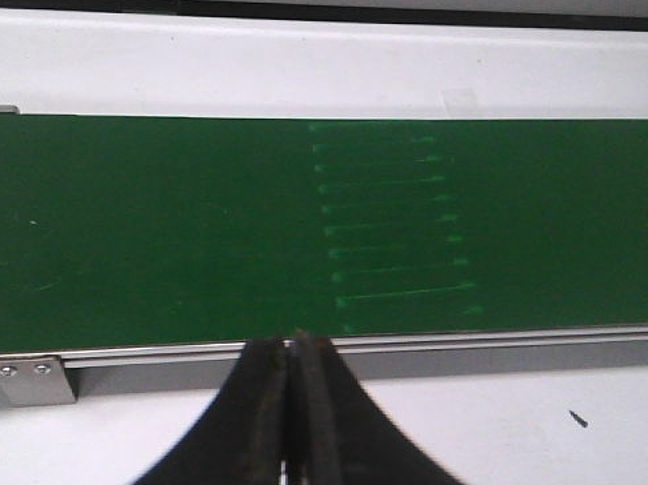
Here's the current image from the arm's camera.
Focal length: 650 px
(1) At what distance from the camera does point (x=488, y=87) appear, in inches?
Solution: roughly 21.6 in
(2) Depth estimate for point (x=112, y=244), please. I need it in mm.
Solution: roughly 343 mm
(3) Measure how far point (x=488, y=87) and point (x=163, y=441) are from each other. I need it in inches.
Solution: roughly 14.9 in
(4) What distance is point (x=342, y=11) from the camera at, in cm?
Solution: roughly 56.1 cm
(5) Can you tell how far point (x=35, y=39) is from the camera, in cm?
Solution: roughly 49.2 cm
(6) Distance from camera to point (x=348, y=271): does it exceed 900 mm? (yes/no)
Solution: no
